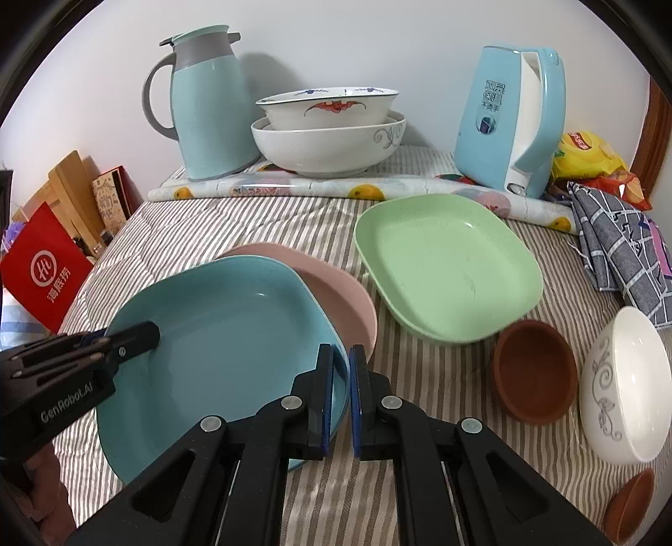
[request] Locate a blue kettle and estimate the distance from the camera (centimeters). Answer in JSON.
[reply] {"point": [508, 117], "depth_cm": 20}
[request] Range to the blue jug at (210, 105)? (Unit: centimeters) Round it. Answer in JSON.
[reply] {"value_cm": 25}
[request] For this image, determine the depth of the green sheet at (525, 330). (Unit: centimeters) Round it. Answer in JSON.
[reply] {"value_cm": null}
[request] Where in the image do you see a green plate, and how far from the camera (in centimeters)? Answer in JSON.
[reply] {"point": [445, 269], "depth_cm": 21}
